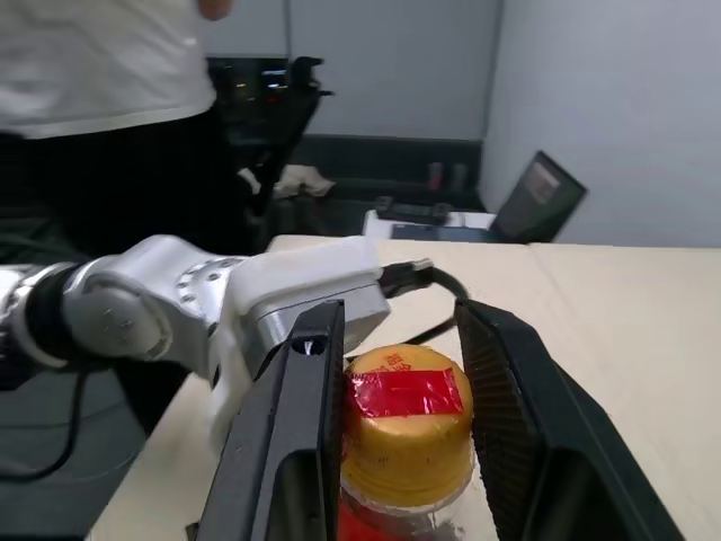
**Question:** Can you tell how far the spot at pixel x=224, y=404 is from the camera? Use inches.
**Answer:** 6.2 inches

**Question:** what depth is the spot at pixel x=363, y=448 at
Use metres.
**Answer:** 0.082 metres

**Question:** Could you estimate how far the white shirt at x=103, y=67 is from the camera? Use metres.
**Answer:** 0.566 metres

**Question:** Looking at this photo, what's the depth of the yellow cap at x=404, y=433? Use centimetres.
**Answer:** 7.8 centimetres

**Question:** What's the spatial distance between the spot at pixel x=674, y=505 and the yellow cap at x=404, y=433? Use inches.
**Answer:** 12.8 inches

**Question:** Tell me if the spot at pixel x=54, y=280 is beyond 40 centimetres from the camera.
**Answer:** Nope

